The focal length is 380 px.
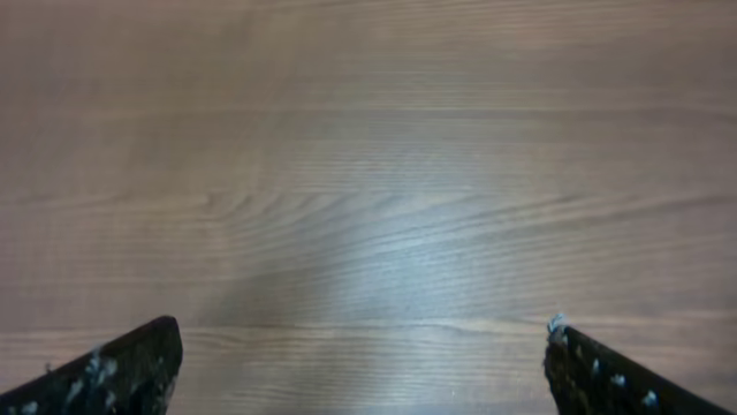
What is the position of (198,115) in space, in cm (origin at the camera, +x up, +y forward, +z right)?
(9.3, 37.5, -17.2)

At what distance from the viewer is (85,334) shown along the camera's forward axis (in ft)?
1.05

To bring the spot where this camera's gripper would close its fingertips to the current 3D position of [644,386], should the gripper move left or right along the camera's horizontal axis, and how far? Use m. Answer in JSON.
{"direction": "right", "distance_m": 0.048}

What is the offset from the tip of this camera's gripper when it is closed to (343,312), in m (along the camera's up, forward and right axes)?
(-0.061, 0.244, -0.023)

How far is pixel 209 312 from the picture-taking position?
33.2cm

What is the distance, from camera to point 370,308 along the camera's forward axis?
1.123ft

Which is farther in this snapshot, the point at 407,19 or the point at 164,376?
the point at 407,19

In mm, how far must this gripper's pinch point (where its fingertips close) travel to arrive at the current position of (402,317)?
258

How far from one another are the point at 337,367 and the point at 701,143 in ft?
1.49

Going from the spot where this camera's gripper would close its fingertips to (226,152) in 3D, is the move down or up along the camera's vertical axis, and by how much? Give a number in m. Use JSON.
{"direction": "up", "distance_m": 0.088}

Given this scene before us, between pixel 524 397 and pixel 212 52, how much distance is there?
1.496ft

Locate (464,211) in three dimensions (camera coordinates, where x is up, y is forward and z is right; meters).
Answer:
(-0.003, 0.370, 0.094)

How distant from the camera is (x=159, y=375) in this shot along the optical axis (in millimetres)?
84

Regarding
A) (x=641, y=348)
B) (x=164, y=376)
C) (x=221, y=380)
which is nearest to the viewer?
(x=164, y=376)

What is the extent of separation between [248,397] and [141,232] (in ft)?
0.58

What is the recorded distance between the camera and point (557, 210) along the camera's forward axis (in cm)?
37.7

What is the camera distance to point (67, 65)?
1.242 ft

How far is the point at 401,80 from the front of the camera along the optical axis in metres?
0.40

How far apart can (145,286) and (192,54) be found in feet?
0.78

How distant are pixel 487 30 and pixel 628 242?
27.2cm

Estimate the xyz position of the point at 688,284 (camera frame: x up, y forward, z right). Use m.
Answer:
(-0.075, 0.369, 0.317)

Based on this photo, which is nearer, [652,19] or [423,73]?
[423,73]

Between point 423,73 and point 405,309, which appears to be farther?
point 423,73

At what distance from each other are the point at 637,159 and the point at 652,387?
420mm

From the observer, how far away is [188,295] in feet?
1.10

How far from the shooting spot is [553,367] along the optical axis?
0.09 m

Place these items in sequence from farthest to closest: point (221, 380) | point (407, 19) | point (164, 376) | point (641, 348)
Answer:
1. point (407, 19)
2. point (641, 348)
3. point (221, 380)
4. point (164, 376)
